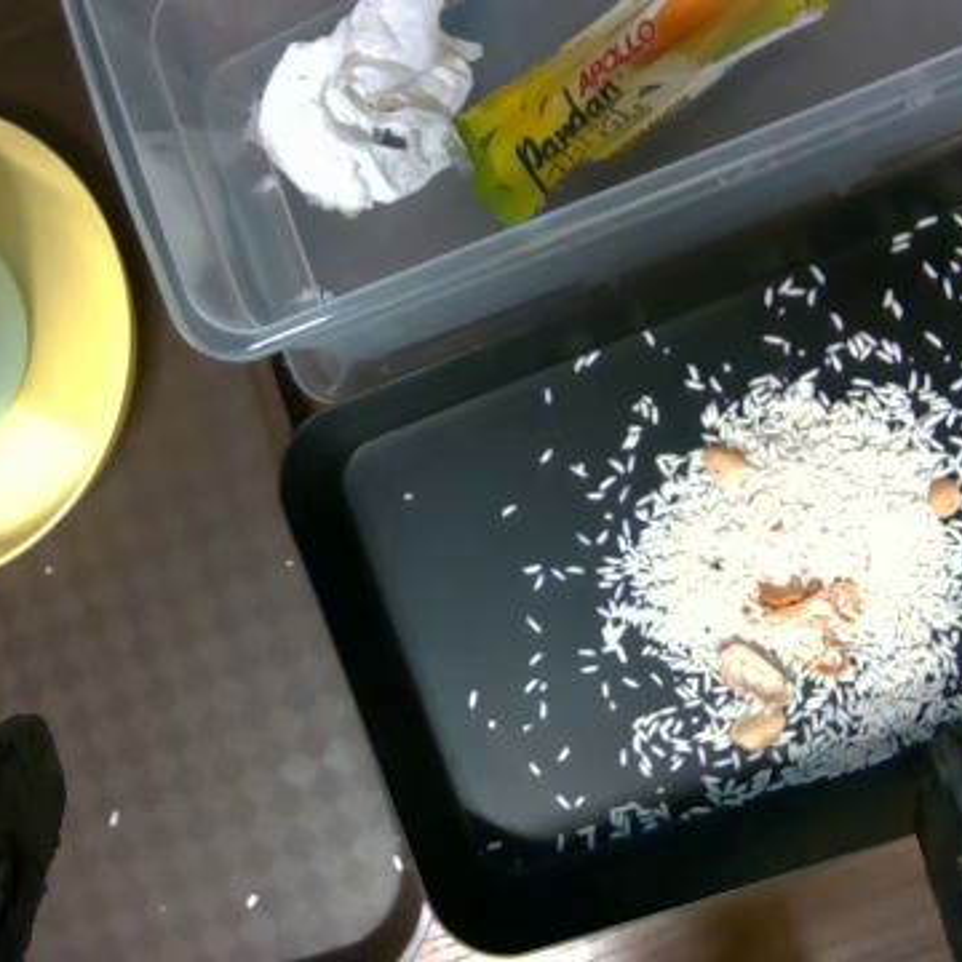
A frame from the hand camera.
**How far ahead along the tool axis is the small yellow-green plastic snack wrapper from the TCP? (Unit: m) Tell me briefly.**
The small yellow-green plastic snack wrapper is 0.251m ahead.

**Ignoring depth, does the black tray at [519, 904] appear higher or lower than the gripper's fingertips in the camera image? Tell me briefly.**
In the camera image, the black tray at [519, 904] appears lower than the gripper's fingertips.

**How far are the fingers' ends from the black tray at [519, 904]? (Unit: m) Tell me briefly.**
Estimated at 0.231m.

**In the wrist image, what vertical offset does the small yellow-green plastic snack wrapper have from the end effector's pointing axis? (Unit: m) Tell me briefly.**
Around 0.081m up, I think.

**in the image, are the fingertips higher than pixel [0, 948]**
Yes.

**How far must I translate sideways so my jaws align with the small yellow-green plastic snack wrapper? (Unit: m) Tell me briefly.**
Something like 0.058m to the right.

